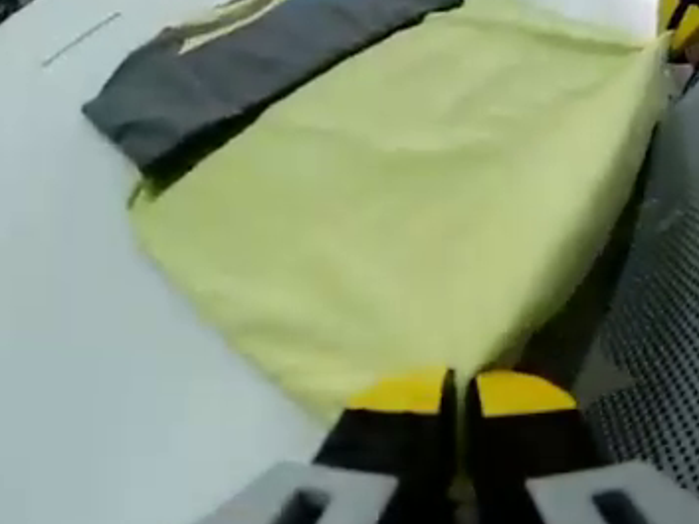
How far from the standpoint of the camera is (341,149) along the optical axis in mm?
226

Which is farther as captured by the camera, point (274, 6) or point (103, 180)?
point (274, 6)

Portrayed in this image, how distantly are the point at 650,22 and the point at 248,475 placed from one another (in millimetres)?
489

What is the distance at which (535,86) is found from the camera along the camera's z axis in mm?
240

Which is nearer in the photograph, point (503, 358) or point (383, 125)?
point (503, 358)

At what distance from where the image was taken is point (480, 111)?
23.1cm

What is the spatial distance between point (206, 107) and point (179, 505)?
0.752 feet

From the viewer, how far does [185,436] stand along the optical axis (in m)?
0.155

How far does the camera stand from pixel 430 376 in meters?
0.109

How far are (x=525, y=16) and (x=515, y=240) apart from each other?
0.855ft

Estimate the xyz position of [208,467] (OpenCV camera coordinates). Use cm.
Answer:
(-6.0, 8.2, 14.8)

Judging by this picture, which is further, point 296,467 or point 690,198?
point 690,198

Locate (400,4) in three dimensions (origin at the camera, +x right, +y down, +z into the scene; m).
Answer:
(0.035, -0.221, 0.315)

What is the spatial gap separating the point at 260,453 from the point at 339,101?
0.203 metres

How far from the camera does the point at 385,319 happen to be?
153 millimetres

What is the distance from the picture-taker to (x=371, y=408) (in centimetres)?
9.7

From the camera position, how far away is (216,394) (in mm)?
164

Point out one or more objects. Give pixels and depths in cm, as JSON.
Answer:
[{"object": "yellow garment", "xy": [402, 174], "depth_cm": 20.9}, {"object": "dark grey garment", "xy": [234, 56], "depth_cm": 29.6}]
